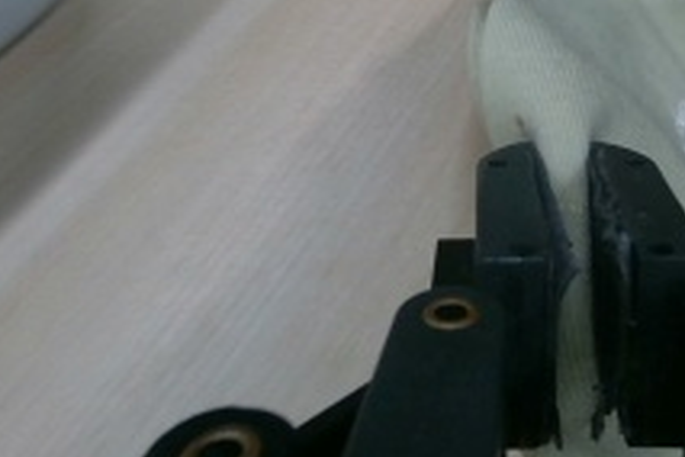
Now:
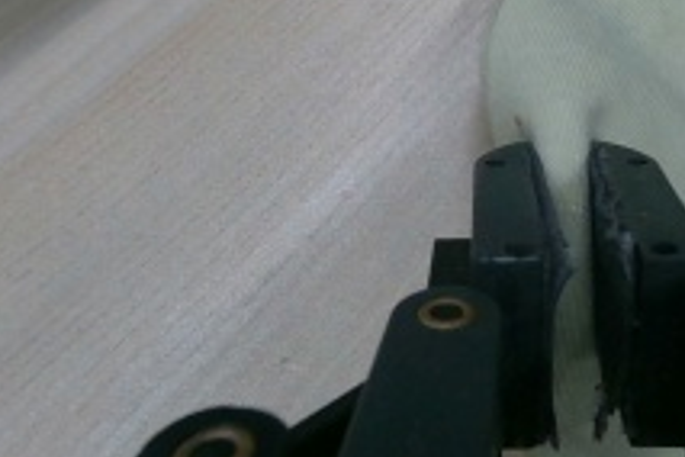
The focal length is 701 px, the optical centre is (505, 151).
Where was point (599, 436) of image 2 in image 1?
moved
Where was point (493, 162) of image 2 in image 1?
on the gripper
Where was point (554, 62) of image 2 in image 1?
moved
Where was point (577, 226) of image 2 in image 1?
moved
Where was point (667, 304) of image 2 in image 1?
on the gripper
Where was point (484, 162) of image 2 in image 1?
on the gripper
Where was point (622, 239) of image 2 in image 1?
on the gripper
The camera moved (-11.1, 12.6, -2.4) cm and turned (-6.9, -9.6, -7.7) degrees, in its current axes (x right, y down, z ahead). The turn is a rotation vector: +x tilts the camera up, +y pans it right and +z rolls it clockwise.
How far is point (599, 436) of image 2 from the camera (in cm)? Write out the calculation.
Same point in image 1: it moved, so can't triangulate
Depth by eye ≈ 9.6 cm
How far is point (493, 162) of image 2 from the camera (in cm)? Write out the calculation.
Same point in image 1: it moves with the camera, so can't triangulate
Depth by eye ≈ 9.9 cm
